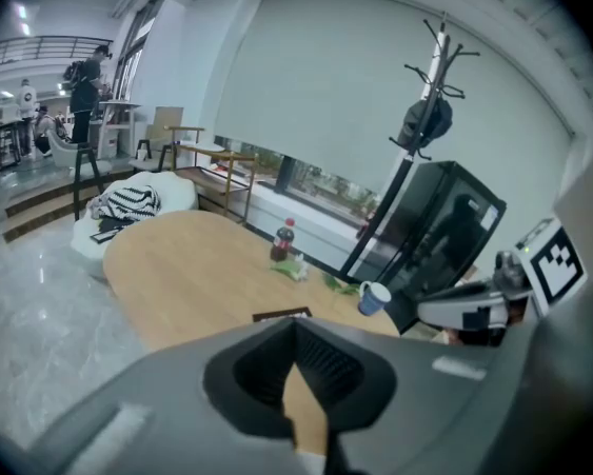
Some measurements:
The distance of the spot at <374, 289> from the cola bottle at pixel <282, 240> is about 0.30 m.
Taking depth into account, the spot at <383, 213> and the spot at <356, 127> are 0.71 m apart.
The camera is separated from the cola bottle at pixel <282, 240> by 0.47 m.
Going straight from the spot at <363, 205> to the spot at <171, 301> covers 1.38 m.
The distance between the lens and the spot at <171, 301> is 0.27 m.
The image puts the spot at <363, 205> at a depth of 1.29 m.
